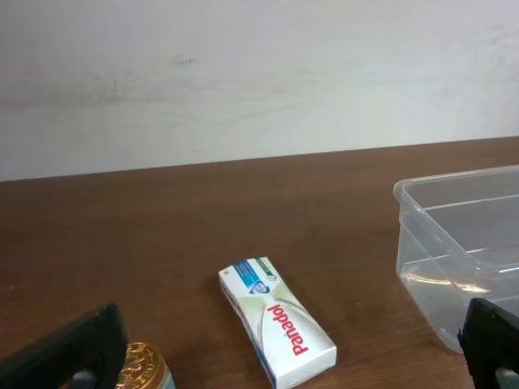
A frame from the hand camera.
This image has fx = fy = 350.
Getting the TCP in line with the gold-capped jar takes 9.0 cm to the left and 11.7 cm down.
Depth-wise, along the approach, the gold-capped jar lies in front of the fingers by 7.0 cm.
